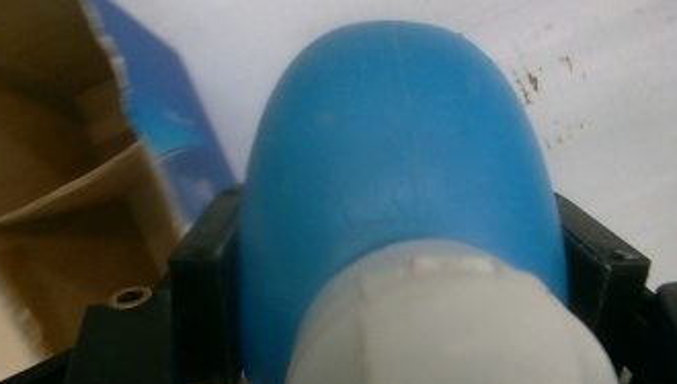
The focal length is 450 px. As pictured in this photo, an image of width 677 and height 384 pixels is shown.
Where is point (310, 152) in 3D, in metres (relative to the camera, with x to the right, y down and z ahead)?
(-0.005, -0.007, 0.077)

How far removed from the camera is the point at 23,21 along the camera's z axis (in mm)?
252

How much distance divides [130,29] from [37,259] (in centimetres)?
14.3

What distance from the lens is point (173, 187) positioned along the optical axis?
0.225 m

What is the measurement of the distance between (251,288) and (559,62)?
1.246 ft

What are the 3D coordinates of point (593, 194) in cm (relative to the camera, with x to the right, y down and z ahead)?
(22.1, 0.2, 38.0)

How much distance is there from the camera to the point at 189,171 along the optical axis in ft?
0.858

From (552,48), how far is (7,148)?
0.405 m

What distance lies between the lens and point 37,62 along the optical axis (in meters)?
0.297

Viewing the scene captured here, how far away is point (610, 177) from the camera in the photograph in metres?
0.379

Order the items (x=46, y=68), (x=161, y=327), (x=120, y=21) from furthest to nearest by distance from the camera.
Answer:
(x=46, y=68) → (x=120, y=21) → (x=161, y=327)

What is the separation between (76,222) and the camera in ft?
0.982

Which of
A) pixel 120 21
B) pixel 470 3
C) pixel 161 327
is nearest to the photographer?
pixel 161 327

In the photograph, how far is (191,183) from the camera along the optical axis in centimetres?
25.7

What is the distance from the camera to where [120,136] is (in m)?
0.373

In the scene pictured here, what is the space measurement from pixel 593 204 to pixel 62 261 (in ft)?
1.332

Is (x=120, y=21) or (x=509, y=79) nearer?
(x=120, y=21)

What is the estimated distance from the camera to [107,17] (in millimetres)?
234

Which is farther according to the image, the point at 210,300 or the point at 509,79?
the point at 509,79

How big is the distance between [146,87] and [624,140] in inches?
14.77

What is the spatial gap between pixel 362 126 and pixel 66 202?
237 millimetres

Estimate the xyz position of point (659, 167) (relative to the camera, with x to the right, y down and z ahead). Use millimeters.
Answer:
(277, -21, 379)

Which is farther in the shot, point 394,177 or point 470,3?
point 470,3
